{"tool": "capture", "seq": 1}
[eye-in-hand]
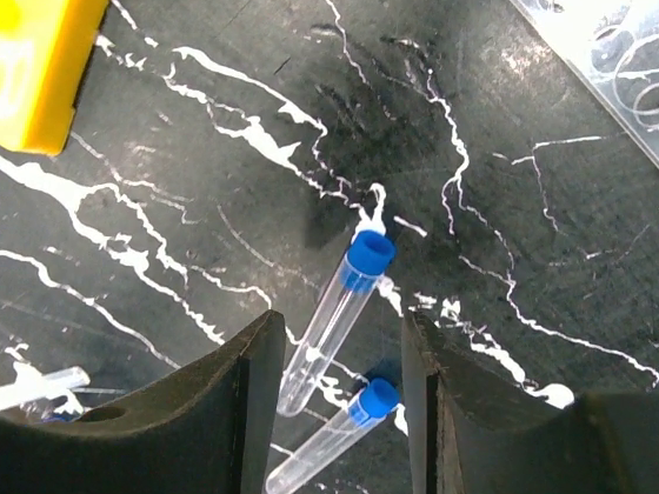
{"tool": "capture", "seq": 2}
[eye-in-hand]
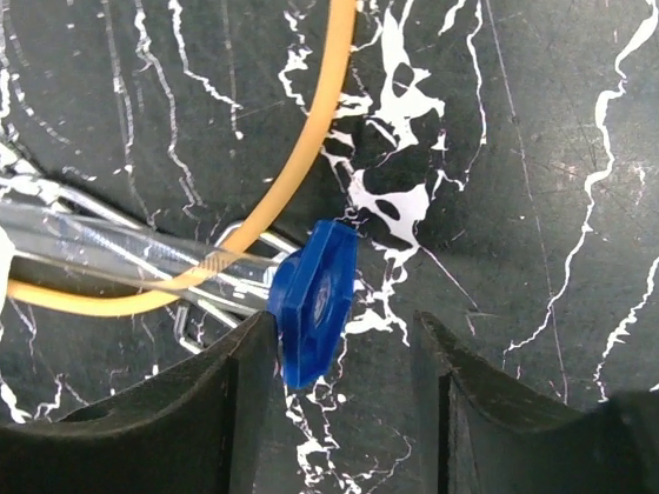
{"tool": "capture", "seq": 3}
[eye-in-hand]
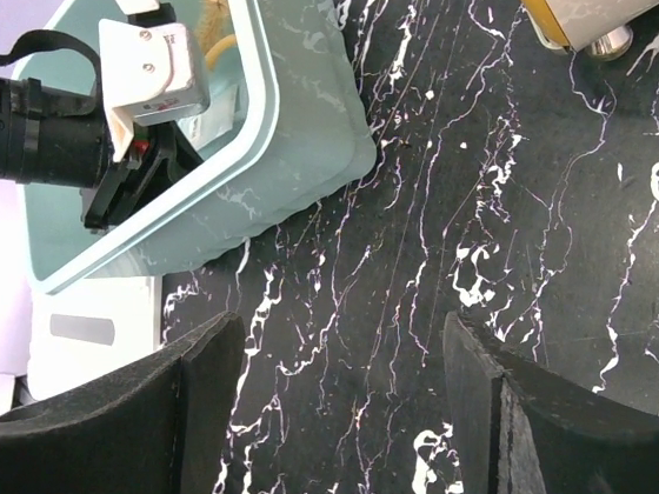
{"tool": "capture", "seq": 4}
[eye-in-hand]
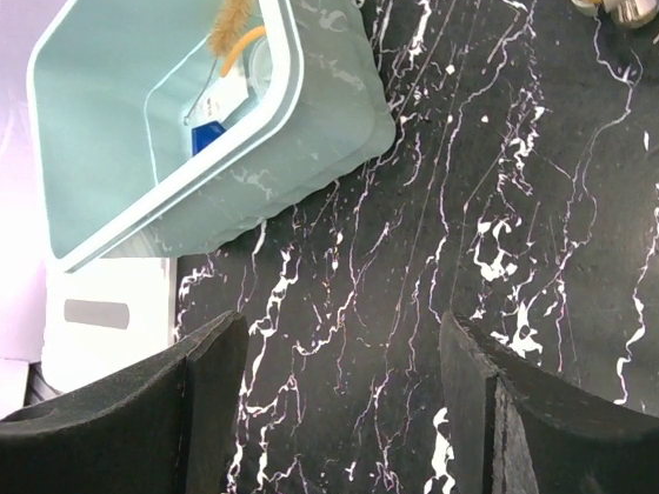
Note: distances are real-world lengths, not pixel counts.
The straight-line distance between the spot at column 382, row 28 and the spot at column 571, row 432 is 40 centimetres.
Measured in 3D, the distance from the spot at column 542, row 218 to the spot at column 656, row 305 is 8 centimetres.
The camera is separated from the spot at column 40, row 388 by 77 centimetres.
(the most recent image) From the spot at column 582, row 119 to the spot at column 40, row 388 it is 79 centimetres.
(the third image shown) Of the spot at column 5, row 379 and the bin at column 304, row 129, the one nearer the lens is the bin at column 304, row 129.
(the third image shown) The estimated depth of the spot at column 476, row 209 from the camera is 34 centimetres.
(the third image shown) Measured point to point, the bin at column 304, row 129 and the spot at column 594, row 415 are 26 centimetres apart.
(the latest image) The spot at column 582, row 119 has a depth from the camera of 30 centimetres.
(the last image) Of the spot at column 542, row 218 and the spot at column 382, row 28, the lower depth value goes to the spot at column 542, row 218.
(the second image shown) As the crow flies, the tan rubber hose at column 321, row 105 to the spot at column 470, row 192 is 5 centimetres.
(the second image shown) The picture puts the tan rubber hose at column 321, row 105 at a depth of 16 centimetres.
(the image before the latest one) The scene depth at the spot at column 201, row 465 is 11 centimetres.
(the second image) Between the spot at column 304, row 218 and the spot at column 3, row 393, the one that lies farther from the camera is the spot at column 3, row 393.
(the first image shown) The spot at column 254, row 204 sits 16 centimetres from the camera.
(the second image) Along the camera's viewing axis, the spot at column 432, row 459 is 10 centimetres out.
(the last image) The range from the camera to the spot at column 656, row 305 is 27 centimetres.
